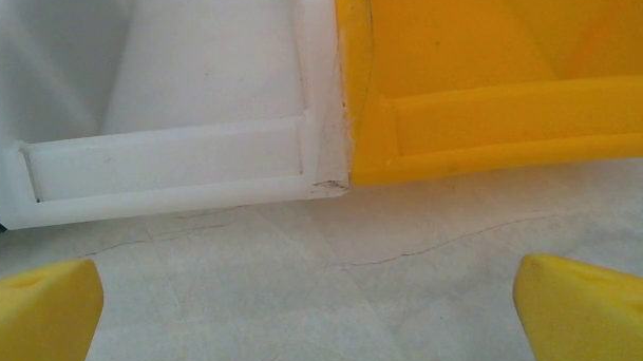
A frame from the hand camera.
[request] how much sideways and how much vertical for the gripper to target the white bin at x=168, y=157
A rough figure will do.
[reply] left 2 in / up 0 in
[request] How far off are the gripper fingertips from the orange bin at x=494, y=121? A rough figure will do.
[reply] 3 in
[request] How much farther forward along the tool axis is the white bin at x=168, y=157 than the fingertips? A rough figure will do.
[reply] 2 in
